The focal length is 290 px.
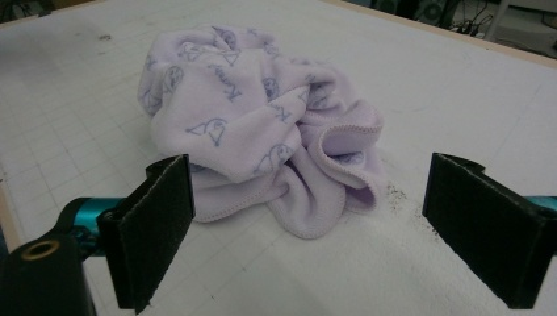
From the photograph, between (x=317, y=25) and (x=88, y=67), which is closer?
(x=88, y=67)

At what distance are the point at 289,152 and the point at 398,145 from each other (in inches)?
4.97

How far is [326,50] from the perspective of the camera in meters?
0.37

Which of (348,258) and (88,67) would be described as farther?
(88,67)

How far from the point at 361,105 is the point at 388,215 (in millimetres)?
78

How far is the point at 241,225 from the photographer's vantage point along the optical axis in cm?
19.4

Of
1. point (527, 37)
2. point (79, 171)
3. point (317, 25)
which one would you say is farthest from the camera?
point (527, 37)

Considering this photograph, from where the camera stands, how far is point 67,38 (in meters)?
0.43

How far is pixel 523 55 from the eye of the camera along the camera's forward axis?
0.35 m

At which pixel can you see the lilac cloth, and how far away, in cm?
(263, 124), 16.1 cm

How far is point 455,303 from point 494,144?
0.506 ft

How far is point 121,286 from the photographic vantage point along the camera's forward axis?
6.3 centimetres

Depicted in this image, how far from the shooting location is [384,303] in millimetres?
156

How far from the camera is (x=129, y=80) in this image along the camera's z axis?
334mm

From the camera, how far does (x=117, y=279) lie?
2.47 inches

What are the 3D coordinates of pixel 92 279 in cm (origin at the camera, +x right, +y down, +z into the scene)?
(-11.2, 7.4, 17.1)

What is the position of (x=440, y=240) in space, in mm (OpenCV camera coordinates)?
(104, 53, 181)

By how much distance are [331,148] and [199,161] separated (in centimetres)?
8.0
